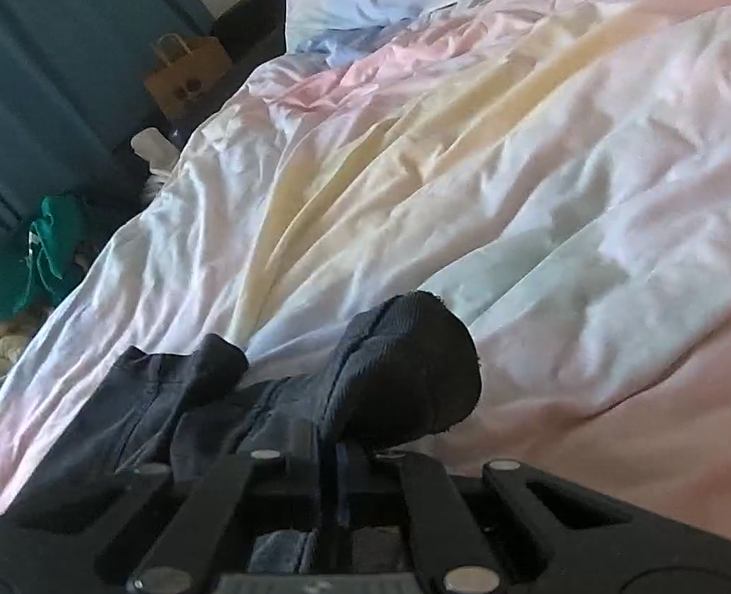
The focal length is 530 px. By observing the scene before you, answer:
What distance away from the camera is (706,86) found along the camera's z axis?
10.61 inches

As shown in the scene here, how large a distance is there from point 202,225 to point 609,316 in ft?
1.513

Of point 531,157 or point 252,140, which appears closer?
point 531,157

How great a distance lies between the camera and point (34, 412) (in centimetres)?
50.2

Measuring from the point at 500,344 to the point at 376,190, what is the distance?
0.699ft

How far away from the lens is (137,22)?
5.766 feet

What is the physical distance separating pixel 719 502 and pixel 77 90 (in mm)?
2082

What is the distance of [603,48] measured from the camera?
0.356 meters

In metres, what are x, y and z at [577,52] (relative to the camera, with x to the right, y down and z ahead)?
(0.174, -0.196, 0.369)

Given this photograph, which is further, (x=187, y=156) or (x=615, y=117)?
(x=187, y=156)

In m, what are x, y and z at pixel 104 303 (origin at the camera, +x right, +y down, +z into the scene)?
(-0.312, 0.006, 0.582)

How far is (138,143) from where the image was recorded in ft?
4.729

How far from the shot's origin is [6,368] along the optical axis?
4.201 feet

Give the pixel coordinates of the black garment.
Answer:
(382, 360)

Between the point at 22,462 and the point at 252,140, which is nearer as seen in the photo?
the point at 22,462

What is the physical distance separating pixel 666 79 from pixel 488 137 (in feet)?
0.477

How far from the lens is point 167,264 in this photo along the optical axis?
567 millimetres

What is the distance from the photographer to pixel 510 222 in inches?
12.57
